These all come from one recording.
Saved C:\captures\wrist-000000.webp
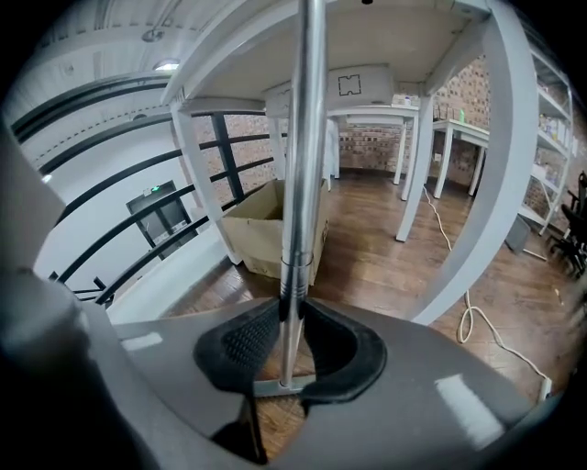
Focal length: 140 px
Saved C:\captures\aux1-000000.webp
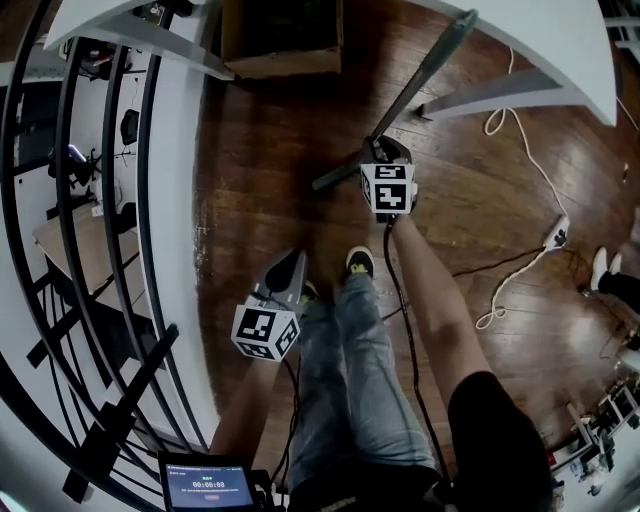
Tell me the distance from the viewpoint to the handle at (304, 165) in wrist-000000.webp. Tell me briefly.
Estimated at 2.6 in.
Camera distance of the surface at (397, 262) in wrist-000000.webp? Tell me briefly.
20.6 in or so.
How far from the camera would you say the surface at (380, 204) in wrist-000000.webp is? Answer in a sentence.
The camera is 38.2 in from the surface at (380, 204) in wrist-000000.webp.
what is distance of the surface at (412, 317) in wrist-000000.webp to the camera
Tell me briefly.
Maybe 13.1 in.
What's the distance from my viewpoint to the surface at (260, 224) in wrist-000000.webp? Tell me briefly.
Somewhere near 14.9 in.
